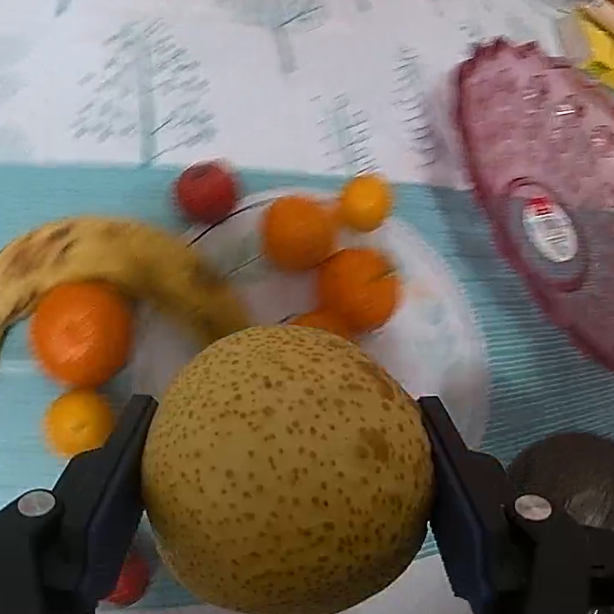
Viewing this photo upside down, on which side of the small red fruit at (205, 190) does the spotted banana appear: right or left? right
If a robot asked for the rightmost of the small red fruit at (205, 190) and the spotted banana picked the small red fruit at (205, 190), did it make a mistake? no
